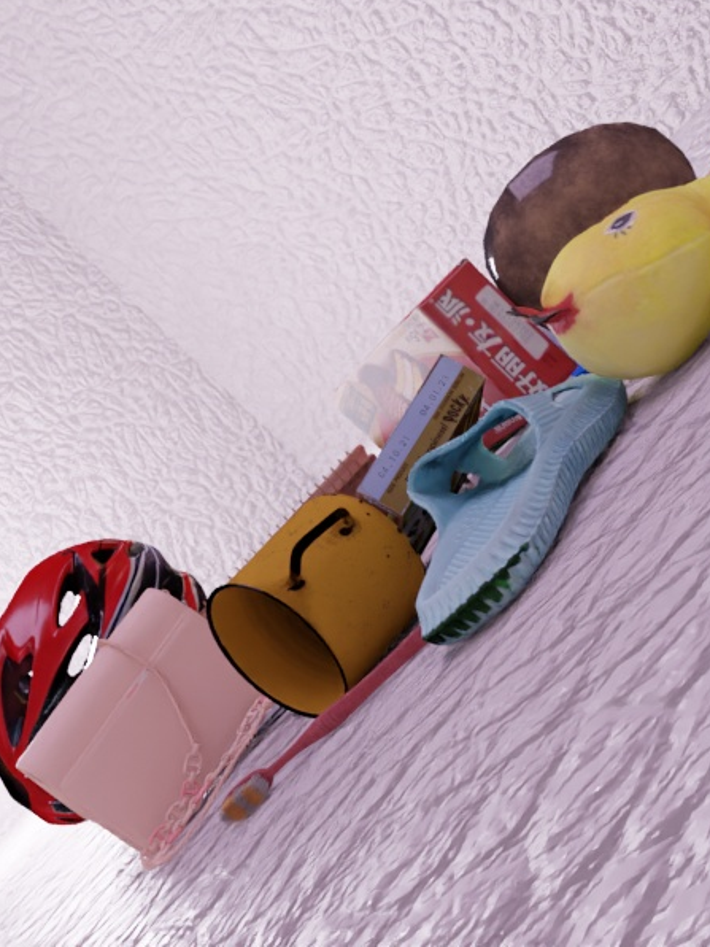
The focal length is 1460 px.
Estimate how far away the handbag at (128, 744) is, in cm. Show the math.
Edges: (204, 617), (68, 807)
Real span across the line of sight ≈ 15.6 cm
Span in the image = sqrt((204 - 68)^2 + (807 - 617)^2) = 234 px
Depth = focal length * real span / span in the image = 1460 * 15.6 / 234 = 97.3 cm
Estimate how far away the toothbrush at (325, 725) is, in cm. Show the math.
Edges: (222, 820), (417, 630)
Real span across the line of sight ≈ 14.9 cm
Span in the image = sqrt((417 - 222)^2 + (820 - 630)^2) = 272 px
Depth = focal length * real span / span in the image = 1460 * 14.9 / 272 = 80.0 cm
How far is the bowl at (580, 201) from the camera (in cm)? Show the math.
Edges: (493, 279), (665, 135)
Real span across the line of sight ≈ 15.8 cm
Span in the image = sqrt((665 - 493)^2 + (279 - 135)^2) = 224 px
Depth = focal length * real span / span in the image = 1460 * 15.8 / 224 = 103.0 cm
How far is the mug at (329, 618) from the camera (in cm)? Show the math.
Edges: (240, 674), (397, 522)
Real span across the line of sight ≈ 12.8 cm
Span in the image = sqrt((397 - 240)^2 + (674 - 522)^2) = 219 px
Depth = focal length * real span / span in the image = 1460 * 12.8 / 219 = 85.3 cm
